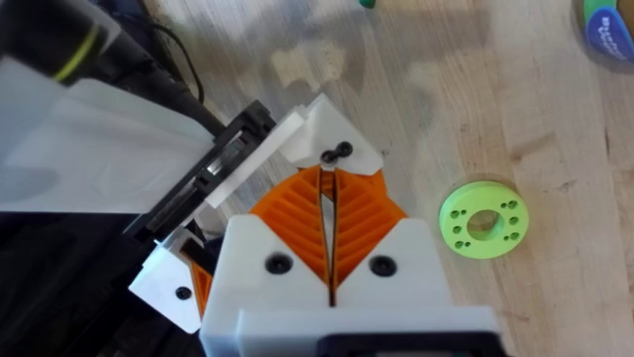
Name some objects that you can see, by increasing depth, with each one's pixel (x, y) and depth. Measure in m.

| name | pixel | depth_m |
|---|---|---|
| blue and green tape roll | [607, 32] | 0.272 |
| green plastic ring | [511, 226] | 0.381 |

